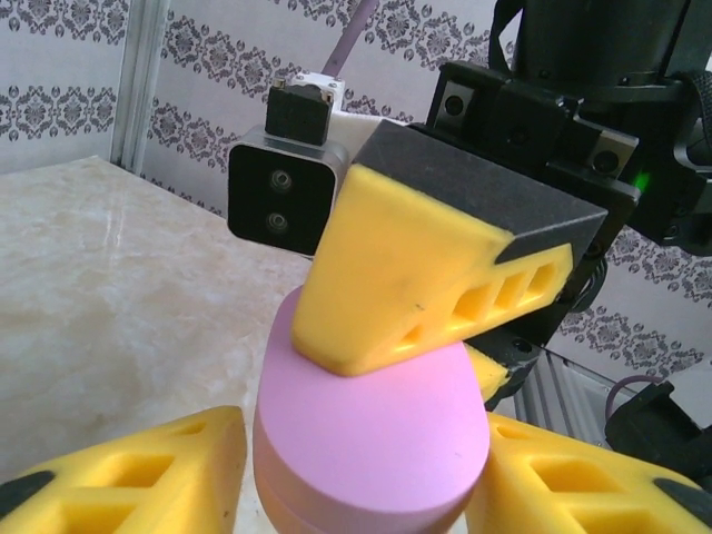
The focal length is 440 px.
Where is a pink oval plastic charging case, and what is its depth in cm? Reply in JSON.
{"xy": [379, 451], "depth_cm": 6.5}
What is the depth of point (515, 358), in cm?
13.0
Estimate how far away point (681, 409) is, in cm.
34.7
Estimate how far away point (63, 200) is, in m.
0.548
